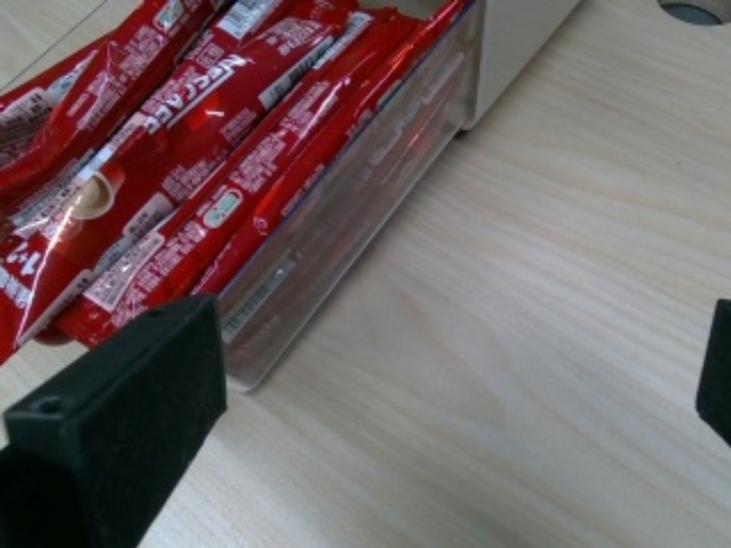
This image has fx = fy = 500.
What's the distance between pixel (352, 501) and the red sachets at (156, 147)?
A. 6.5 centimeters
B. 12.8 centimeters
B. 12.8 centimeters
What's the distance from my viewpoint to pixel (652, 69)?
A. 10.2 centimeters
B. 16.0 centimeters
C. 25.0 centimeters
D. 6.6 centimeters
C. 25.0 centimeters
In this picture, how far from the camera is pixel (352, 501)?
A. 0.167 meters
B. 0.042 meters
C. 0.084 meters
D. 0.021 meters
A. 0.167 meters
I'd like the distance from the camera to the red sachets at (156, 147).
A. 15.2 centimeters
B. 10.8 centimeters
A. 15.2 centimeters
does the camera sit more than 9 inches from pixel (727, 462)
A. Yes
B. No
B. No
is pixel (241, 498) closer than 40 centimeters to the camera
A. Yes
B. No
A. Yes
